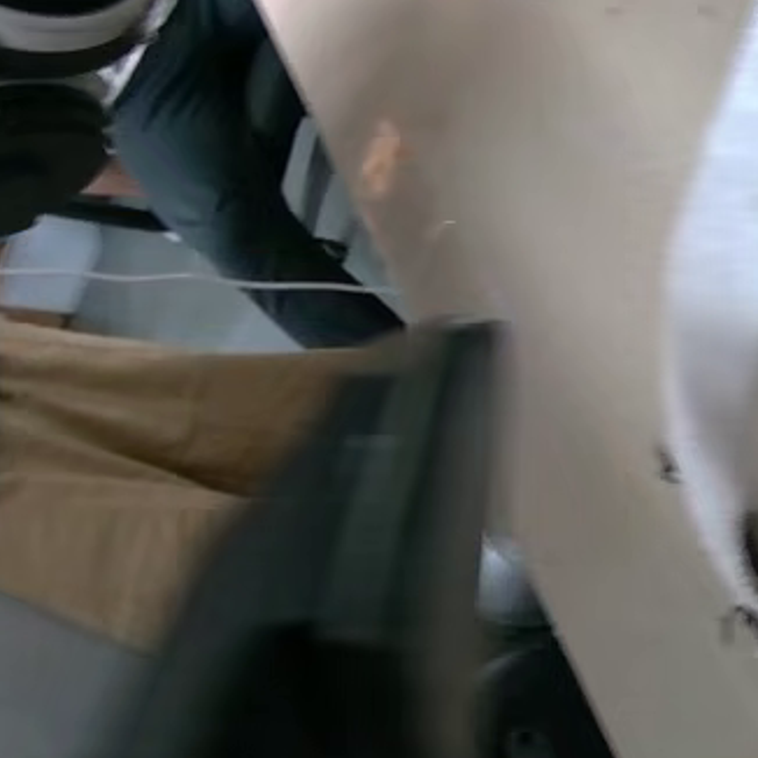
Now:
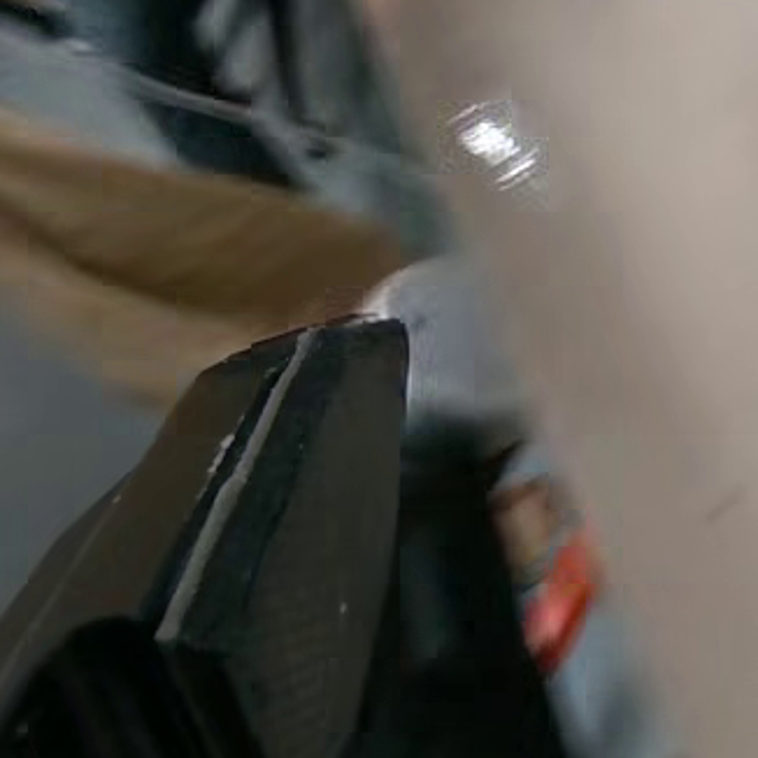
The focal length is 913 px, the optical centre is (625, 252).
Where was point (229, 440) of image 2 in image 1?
on the gripper
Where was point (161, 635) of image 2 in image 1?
on the gripper
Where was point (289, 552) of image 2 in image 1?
on the gripper
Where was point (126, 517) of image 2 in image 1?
on the gripper
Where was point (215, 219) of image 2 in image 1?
[304, 398]
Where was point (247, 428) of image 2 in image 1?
on the gripper
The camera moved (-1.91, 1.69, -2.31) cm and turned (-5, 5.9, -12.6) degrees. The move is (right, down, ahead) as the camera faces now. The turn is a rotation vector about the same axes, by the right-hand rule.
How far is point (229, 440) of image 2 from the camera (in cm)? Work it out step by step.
Match in image 1: it moves with the camera, so can't triangulate
Depth: about 6.7 cm
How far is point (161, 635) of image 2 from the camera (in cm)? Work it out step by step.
Match in image 1: it moves with the camera, so can't triangulate
Depth: about 5.5 cm
